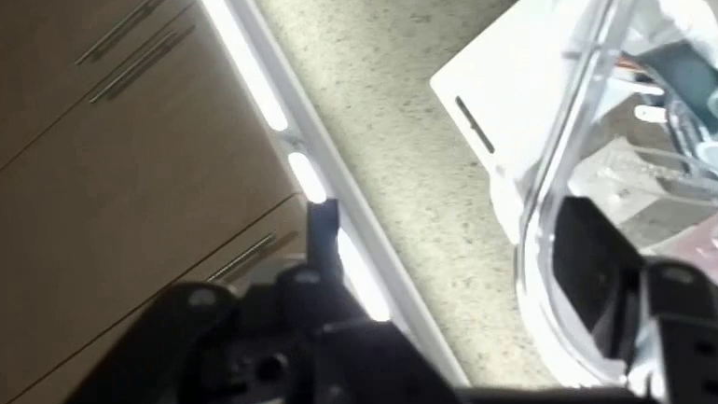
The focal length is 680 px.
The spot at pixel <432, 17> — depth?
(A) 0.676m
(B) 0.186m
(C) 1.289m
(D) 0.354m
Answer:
(C) 1.289m
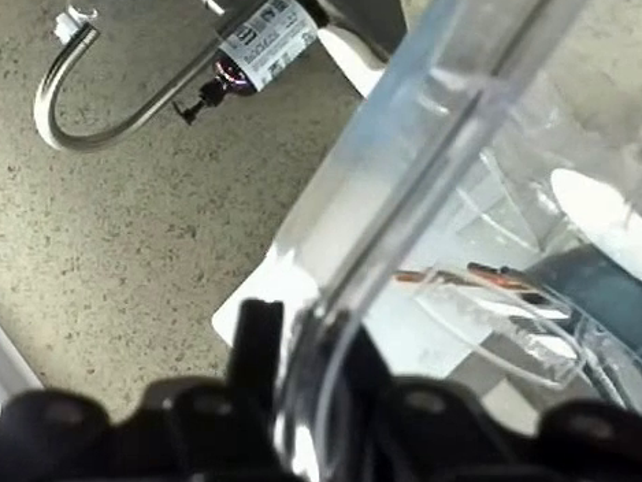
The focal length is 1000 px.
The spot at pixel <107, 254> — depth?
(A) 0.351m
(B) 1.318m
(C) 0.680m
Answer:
(B) 1.318m
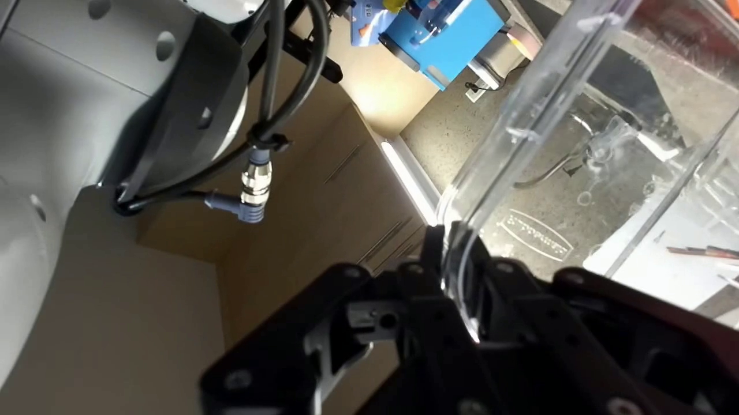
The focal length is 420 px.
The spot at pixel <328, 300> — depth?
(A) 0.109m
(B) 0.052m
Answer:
(A) 0.109m
